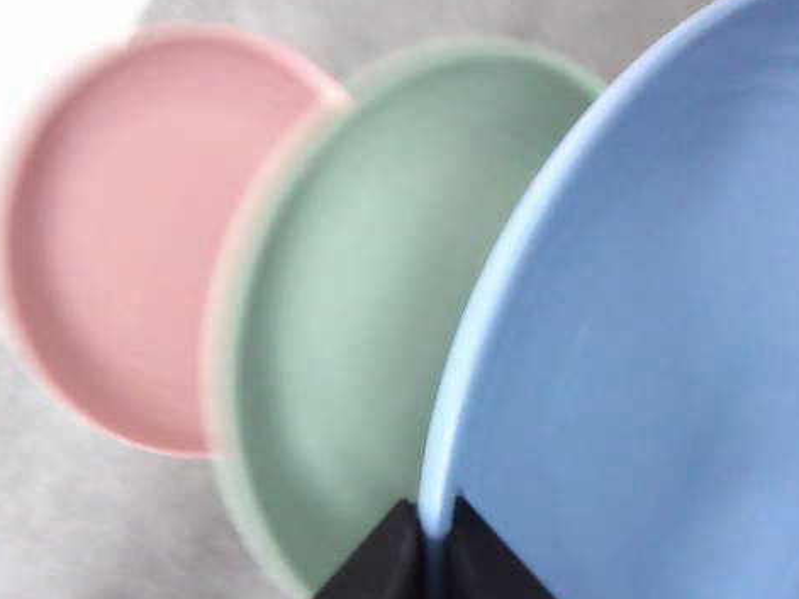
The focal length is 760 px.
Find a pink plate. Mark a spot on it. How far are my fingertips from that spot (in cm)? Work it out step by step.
Where the fingertips would meet: at (435, 525), depth ≈ 12.3 cm
Pink plate: at (134, 170), depth ≈ 35.3 cm
Forward = object depth - fingertip depth = 35.3 - 12.3 = 23.0 cm
Right of the fingertips ≈ -13.6 cm
Down from the fingertips ≈ -10.9 cm
Distance = √(forward² + right² + down²) = √(23.0² + (-13.6)² + (-10.9)²) = 28.9 cm
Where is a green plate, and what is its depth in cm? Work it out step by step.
Pixel: (341, 301)
Edges: (246, 543), (475, 39)
Size in the image = √((475 - 246)² + (543 - 39)²) = 554 px
Physical size ≈ 16.2 cm
Depth = focal length · physical size / size in the image = 760 · 16.2 / 554 = 22.2 cm
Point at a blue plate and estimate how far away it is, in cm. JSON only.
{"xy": [696, 411], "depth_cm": 17.1}
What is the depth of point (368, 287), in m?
0.243
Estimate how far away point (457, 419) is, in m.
0.111
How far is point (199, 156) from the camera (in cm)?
36.5
